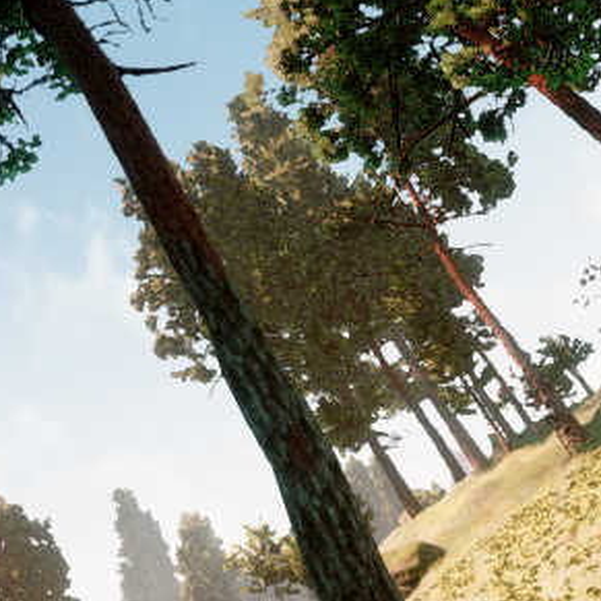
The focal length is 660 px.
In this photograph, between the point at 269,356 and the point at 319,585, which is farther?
the point at 269,356

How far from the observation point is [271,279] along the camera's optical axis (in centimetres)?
6314

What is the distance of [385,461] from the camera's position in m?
62.4

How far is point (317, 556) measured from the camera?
5.25 m

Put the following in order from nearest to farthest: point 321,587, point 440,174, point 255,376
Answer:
point 321,587 → point 255,376 → point 440,174

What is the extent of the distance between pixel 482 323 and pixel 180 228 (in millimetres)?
61452

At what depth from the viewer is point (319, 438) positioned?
18.9 ft

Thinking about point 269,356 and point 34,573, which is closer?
point 269,356

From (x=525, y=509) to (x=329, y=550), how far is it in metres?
33.8

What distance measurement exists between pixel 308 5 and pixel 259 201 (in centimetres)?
4721

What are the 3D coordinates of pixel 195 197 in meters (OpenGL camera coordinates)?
(-11.64, 10.84, -69.65)

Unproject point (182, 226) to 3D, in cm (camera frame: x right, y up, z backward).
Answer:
(-121, 72, -646)

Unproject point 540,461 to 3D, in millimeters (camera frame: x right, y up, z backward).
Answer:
(14809, -10400, -44513)

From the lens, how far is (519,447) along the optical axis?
52667 mm

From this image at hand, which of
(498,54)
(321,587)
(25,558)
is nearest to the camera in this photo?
(321,587)

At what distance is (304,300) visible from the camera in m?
65.7

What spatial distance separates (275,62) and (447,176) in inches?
1264

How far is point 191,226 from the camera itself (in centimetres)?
647

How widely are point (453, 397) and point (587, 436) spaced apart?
11730 millimetres

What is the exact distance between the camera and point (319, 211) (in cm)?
6855

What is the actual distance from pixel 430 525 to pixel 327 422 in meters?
15.5

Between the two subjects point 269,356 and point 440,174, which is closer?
point 269,356

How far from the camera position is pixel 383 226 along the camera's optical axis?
52.8 meters
